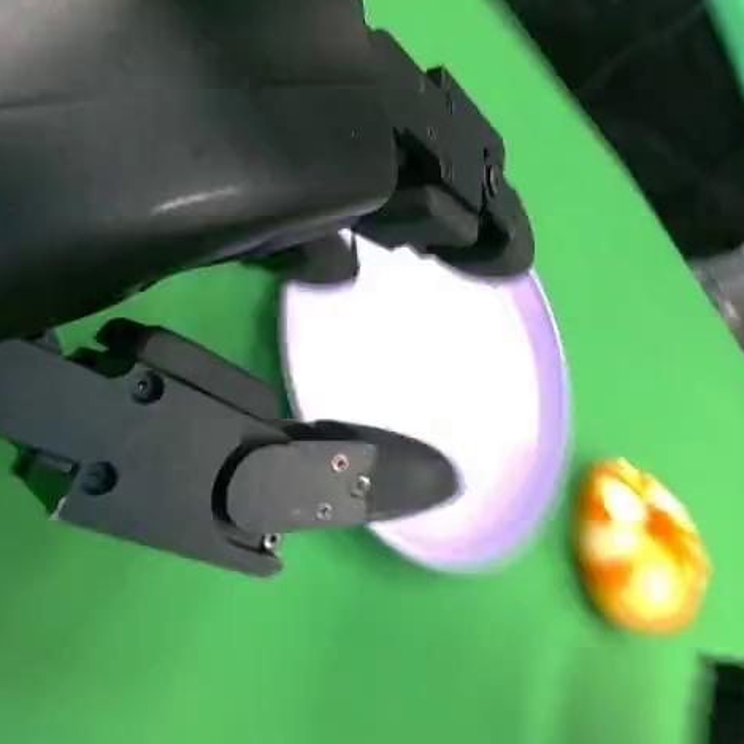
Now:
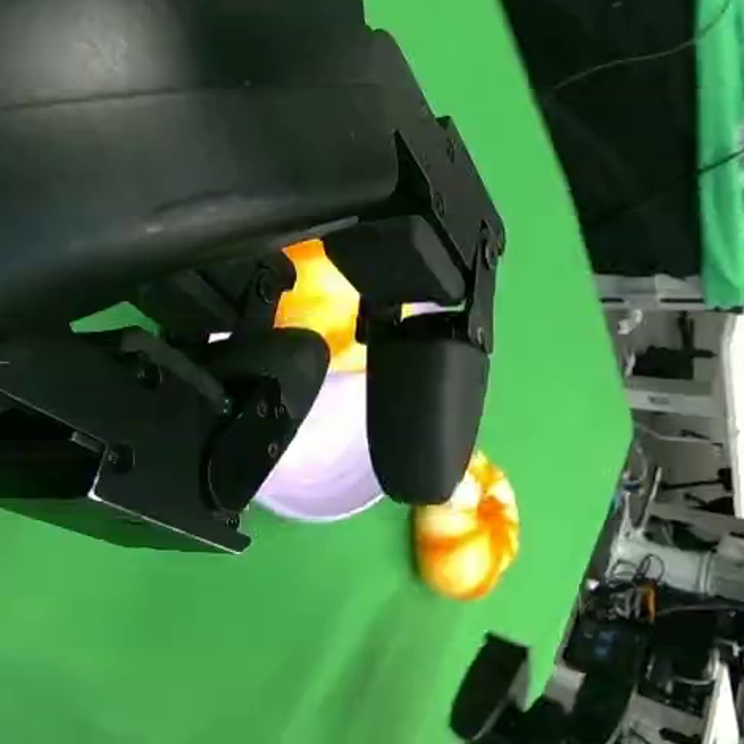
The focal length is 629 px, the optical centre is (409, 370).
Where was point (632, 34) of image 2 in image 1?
[640, 18]
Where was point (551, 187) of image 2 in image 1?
[610, 177]
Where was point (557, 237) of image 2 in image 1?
[632, 224]
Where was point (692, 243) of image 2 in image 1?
out of view
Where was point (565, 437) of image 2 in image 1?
[709, 430]
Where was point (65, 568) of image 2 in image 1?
[221, 670]
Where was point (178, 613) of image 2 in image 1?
[352, 701]
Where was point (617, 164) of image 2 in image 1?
[666, 149]
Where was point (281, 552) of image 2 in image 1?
[445, 612]
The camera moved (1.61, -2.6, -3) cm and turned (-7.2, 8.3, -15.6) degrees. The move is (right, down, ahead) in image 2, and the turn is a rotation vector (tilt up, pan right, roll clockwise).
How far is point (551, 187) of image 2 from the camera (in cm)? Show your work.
Same point in image 1: (610, 177)
Lens distortion: small
With the camera's turn undone = (610, 177) rotated by (7.2, -8.3, 15.6) degrees = (575, 148)
Disparity in y = 148 - 187 = -39 px
Pixels from centre = 148 - 370 = -222 px
Depth = (focal length · move down - pixels from centre · move ahead) / disparity = (629 · (-2.6) - (-222) · (-3)) / (-39) = (-1635.4 - 666) / (-39) = -2301.4 / (-39) = 59.0 cm
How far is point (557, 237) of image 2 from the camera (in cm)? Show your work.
Same point in image 1: (632, 224)
Lens distortion: small
With the camera's turn undone = (632, 224) rotated by (7.2, -8.3, 15.6) degrees = (581, 201)
Disparity in y = 201 - 237 = -36 px
Pixels from centre = 201 - 370 = -169 px
Depth = (focal length · move down - pixels from centre · move ahead) / disparity = (629 · (-2.6) - (-169) · (-3)) / (-36) = (-1635.4 - 507) / (-36) = -2142.4 / (-36) = 59.5 cm
